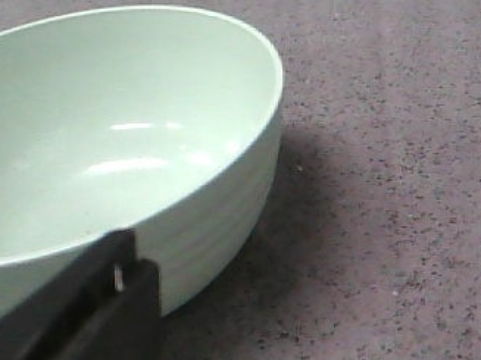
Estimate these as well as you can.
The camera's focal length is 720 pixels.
To center on the bowl at 61,137, the arm must translate left.
In camera coordinates, the bowl at 61,137 has a depth of 41cm.
